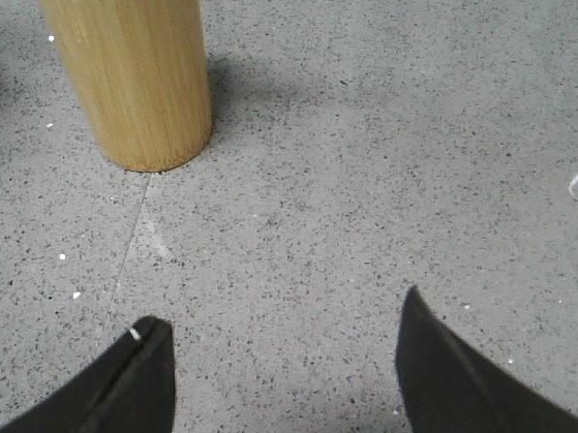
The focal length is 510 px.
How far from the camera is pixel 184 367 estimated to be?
0.881 feet

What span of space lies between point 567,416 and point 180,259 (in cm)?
25.0

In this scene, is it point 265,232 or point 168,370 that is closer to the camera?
point 168,370

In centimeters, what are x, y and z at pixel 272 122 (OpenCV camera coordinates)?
(-1.2, -6.7, 36.2)

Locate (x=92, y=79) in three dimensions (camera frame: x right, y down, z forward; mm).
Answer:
(-104, -73, 267)

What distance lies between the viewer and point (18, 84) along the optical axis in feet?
1.225

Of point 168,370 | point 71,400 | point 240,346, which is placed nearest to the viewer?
point 71,400

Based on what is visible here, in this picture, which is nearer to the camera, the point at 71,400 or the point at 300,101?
the point at 71,400

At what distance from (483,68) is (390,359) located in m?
0.245

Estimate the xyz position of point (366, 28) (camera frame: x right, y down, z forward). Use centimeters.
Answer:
(6.3, -15.4, 42.0)

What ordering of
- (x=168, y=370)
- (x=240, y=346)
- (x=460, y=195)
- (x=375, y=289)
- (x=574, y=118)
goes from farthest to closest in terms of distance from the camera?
1. (x=574, y=118)
2. (x=460, y=195)
3. (x=375, y=289)
4. (x=240, y=346)
5. (x=168, y=370)

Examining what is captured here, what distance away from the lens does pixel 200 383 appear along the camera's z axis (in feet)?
0.867

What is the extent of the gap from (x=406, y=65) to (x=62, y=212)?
271 mm

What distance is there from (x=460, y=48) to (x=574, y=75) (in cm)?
8.6

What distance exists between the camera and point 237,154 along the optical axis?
1.133 feet

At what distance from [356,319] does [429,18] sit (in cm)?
27.7

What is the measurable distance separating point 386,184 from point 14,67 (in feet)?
0.954

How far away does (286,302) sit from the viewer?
29.0 cm

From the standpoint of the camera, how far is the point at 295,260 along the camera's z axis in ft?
0.996

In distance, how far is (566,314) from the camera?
0.957 feet

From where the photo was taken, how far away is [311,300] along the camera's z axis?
291 millimetres

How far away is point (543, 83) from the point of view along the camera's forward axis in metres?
0.391

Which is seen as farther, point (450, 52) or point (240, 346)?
point (450, 52)
